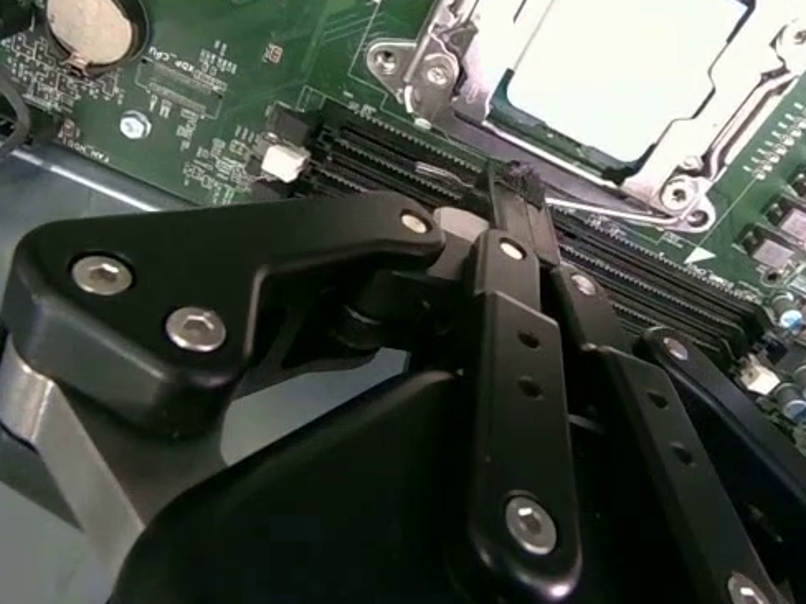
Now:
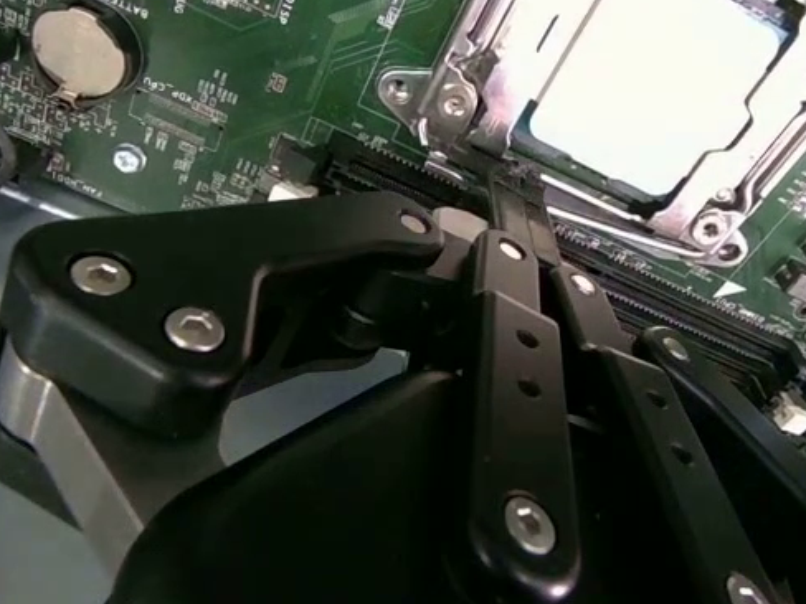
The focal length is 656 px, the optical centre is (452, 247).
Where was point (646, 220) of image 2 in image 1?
[618, 186]
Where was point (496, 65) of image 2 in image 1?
[475, 36]
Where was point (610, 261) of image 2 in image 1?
[585, 226]
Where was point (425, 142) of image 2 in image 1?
[410, 110]
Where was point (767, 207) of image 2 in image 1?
[732, 174]
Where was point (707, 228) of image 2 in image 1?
[676, 194]
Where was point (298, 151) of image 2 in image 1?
[292, 115]
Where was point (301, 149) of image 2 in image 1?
[295, 114]
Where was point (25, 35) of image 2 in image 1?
[40, 7]
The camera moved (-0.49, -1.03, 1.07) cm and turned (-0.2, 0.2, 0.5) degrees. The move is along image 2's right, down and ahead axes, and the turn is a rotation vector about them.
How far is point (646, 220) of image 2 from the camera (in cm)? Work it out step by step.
Match in image 1: (618, 186)
Lens distortion: small
With the camera's turn undone = (618, 186) rotated by (0.2, -0.2, -0.5) degrees = (615, 182)
Disparity in y = 182 - 220 = -38 px
Pixels from centre = 182 - 247 = -65 px
Depth = (focal length · move down - pixels from centre · move ahead) / disparity = (656 · (-1.03) - (-65) · 1.07) / (-38) = (-675.68 - (-69.55)) / (-38) = -606.13 / (-38) = 16.0 cm
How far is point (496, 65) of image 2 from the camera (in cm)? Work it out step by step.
Match in image 1: (475, 36)
Lens distortion: small
With the camera's turn undone = (475, 36) rotated by (0.2, -0.2, -0.5) degrees = (471, 33)
Disparity in y = 33 - 65 = -32 px
Pixels from centre = 33 - 247 = -214 px
Depth = (focal length · move down - pixels from centre · move ahead) / disparity = (656 · (-1.03) - (-214) · 1.07) / (-32) = (-675.68 - (-228.98)) / (-32) = -446.7 / (-32) = 14.0 cm
